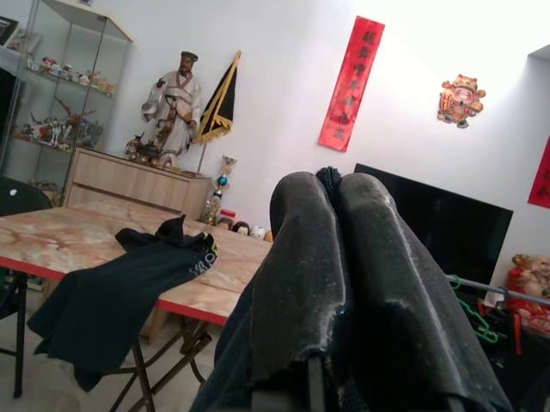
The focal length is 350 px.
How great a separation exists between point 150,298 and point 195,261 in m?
0.197

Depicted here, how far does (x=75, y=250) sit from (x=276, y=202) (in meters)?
0.887

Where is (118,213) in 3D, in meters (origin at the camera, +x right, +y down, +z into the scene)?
(-0.623, 0.043, 1.367)

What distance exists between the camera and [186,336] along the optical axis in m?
0.965

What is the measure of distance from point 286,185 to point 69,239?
3.133ft

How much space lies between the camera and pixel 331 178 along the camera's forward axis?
0.096 metres

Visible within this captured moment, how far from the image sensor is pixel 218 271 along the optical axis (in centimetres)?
99.6

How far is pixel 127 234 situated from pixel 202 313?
369 millimetres

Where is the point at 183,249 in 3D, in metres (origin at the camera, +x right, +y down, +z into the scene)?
(-0.238, 0.121, 0.895)

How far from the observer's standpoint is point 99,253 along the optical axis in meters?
0.854

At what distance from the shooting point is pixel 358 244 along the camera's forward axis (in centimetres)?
6.6

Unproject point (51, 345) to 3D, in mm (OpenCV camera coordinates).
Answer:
(-426, 272, 658)

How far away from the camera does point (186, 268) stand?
86.1cm

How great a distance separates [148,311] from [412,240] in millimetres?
715

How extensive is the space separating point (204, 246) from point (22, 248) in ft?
1.303

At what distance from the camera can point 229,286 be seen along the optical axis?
900 mm

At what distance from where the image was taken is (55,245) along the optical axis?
2.666 feet

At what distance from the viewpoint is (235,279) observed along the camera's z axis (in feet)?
3.181
